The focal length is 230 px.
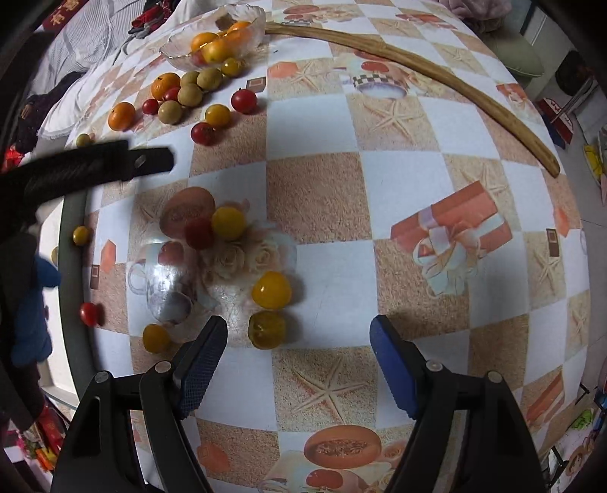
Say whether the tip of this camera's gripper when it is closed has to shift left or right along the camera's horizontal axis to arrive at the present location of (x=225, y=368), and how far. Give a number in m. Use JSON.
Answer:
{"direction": "left", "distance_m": 0.050}

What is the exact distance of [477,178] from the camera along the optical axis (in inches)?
5.15

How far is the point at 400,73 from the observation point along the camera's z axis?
0.153 m

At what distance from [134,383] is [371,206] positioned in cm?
15.7

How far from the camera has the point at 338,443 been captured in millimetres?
120

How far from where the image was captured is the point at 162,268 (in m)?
0.158

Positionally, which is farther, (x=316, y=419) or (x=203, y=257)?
(x=203, y=257)

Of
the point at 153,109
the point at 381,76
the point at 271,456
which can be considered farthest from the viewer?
the point at 153,109

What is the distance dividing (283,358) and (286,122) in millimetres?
169

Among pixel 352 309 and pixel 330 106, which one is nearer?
pixel 352 309

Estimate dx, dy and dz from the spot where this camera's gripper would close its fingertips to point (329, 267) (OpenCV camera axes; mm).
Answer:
(18, -31, 10)

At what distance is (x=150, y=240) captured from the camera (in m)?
0.163

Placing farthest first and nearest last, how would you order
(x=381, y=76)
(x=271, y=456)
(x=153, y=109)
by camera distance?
(x=153, y=109) > (x=381, y=76) > (x=271, y=456)

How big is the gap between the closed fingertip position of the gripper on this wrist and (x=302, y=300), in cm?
1.5

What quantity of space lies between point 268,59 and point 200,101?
0.085 meters

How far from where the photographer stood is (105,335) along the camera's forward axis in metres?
0.161

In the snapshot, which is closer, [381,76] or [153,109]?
[381,76]

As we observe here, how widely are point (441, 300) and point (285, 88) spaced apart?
207 millimetres

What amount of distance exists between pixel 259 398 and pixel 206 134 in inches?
7.80

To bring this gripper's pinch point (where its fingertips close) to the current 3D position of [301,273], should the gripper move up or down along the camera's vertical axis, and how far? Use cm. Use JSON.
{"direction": "up", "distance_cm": 2.7}

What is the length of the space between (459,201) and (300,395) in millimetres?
169

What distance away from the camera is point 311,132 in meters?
0.155

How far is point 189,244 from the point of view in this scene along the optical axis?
0.466 ft

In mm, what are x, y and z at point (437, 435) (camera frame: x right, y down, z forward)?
(37, 47, 40)

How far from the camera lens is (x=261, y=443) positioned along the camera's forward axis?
0.127 m

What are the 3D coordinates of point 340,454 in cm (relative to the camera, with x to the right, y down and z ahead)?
(3.0, 13.6, 11.8)

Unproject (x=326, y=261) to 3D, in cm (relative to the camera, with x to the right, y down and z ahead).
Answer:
(1.7, 0.2, 14.0)
